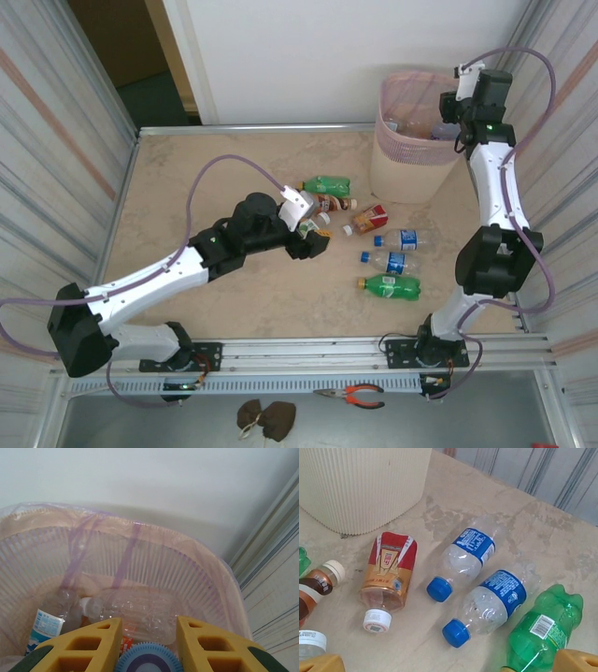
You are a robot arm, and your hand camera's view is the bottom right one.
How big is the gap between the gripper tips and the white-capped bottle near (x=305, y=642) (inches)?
9.9 in

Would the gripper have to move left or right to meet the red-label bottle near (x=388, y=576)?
Left

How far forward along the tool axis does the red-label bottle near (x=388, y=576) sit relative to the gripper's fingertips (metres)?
0.231 m

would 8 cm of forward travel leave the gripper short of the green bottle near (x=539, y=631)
Yes

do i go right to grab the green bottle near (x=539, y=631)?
Yes

